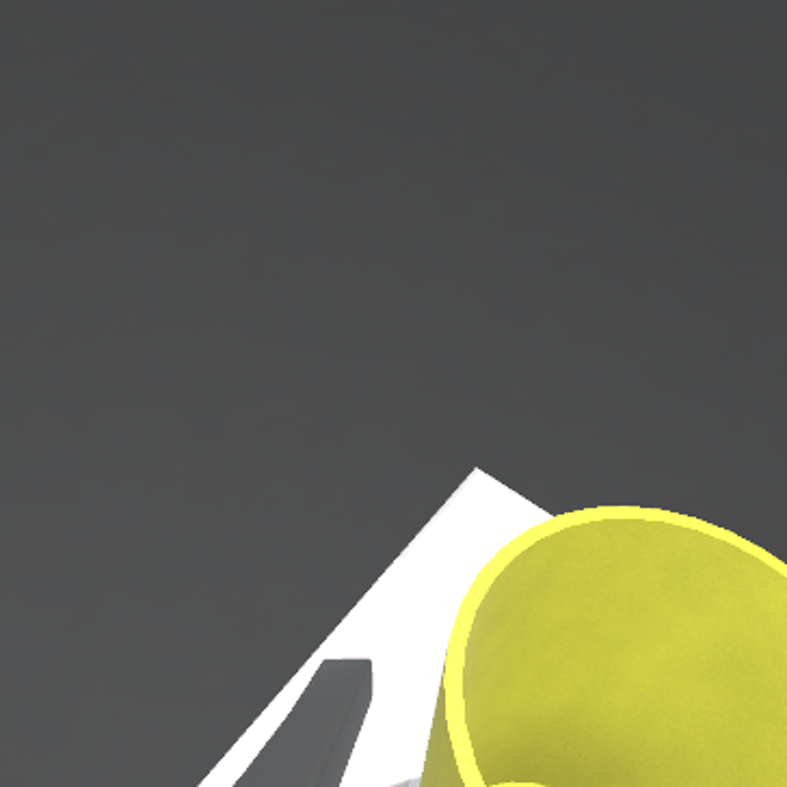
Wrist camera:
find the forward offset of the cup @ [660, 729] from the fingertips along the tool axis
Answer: 4 inches
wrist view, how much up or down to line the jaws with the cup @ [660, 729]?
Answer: 2 inches down
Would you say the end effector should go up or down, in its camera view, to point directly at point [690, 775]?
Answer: Down
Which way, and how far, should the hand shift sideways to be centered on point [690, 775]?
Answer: 1 inch to the right
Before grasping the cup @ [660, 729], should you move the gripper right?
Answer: Yes
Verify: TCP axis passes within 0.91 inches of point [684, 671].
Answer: No
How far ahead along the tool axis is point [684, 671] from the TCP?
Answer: 4 inches
